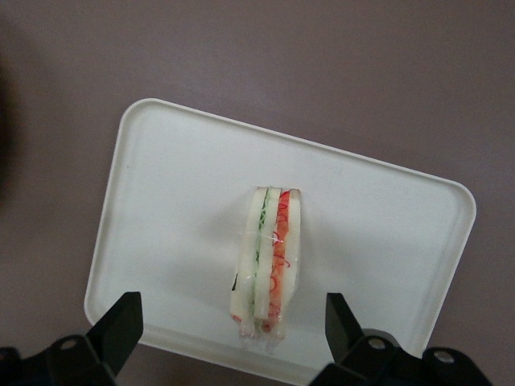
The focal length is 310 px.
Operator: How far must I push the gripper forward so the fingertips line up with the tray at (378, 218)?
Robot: 17.1 cm
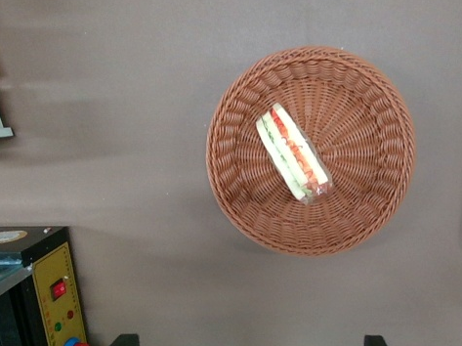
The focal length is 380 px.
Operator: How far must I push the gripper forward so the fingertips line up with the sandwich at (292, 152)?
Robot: 34.9 cm
